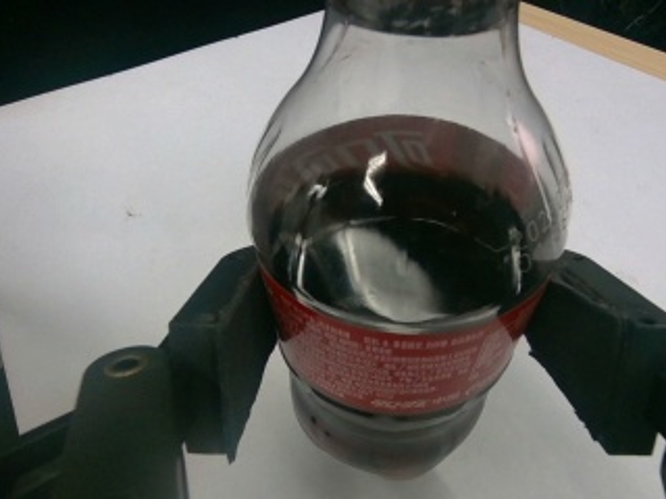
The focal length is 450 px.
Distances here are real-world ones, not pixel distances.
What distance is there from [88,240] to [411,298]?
0.26 metres

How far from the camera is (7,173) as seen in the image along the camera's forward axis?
1.078ft

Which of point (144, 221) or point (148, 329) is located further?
point (144, 221)

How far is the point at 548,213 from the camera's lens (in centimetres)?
7.4

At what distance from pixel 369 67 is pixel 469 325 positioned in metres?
0.04

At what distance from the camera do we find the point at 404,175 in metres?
0.07

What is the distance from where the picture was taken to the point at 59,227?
0.939 ft

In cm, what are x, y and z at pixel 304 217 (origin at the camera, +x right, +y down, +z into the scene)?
(-0.4, -0.5, 7.2)

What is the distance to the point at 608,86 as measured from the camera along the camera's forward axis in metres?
0.35

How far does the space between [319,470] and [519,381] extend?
9.3cm

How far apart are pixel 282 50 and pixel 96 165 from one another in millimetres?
205

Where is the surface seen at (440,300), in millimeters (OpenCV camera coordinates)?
(16, 8, 68)

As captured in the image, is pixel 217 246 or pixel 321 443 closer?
pixel 321 443

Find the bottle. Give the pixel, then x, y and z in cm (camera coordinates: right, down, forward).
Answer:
(408, 271), at (1.2, 0.3, 6.8)

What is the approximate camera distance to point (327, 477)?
6.90 inches

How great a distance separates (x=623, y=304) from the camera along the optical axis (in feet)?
0.24

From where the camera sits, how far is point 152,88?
0.40 metres
